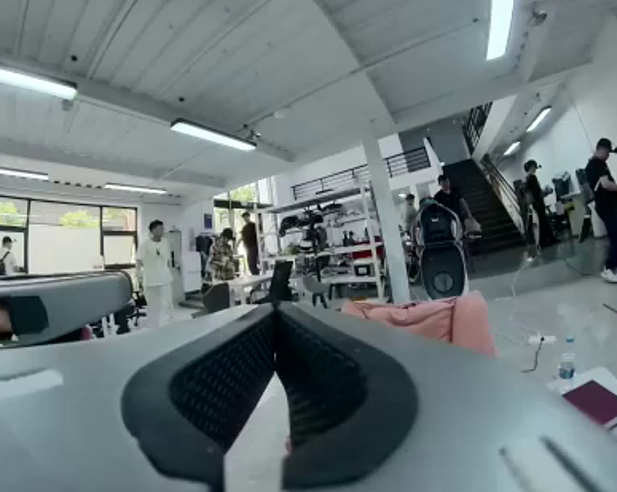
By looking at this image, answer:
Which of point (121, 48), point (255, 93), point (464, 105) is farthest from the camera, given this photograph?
point (464, 105)

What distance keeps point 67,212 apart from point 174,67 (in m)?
4.496

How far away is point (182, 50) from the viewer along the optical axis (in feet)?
4.328

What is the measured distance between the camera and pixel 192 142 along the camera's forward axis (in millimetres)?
2917

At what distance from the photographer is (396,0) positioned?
3.904ft

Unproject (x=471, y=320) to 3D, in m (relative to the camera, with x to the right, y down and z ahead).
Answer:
(0.613, 0.306, 0.863)

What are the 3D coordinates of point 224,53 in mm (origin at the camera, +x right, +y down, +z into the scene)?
(-669, -1540, 1473)

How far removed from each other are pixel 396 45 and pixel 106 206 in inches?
239.18

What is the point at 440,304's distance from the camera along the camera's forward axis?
3.276ft

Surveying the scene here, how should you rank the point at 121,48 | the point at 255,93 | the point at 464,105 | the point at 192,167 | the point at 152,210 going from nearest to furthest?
the point at 121,48, the point at 255,93, the point at 464,105, the point at 192,167, the point at 152,210

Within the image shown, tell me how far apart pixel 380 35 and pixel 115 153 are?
3.709m

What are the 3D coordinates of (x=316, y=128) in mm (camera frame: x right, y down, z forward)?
(144, -1692, 3222)

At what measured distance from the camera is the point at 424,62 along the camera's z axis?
2.008m

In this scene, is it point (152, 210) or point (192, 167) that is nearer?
point (192, 167)

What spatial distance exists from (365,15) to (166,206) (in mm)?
5460

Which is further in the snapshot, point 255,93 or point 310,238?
point 310,238

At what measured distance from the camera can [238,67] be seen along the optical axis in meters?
1.685

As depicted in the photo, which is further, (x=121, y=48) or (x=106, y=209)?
(x=106, y=209)

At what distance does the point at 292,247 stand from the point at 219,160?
193.2cm

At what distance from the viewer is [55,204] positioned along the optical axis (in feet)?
11.012

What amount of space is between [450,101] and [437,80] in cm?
52.3

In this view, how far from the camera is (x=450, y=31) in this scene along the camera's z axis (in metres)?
1.505

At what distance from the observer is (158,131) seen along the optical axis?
2422 mm
